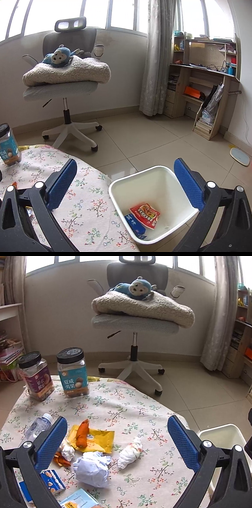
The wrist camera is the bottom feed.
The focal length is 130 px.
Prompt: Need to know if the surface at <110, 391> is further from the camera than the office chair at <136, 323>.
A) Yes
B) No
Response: B

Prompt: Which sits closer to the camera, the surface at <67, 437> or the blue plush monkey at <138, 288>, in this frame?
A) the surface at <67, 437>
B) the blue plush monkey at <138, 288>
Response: A

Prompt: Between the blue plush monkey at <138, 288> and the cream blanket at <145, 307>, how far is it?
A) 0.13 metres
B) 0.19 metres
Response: A

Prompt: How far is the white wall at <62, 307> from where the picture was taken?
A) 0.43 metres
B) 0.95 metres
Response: B

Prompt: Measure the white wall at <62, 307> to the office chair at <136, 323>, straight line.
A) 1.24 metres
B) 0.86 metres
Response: B

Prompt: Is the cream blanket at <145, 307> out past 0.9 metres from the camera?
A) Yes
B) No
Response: B

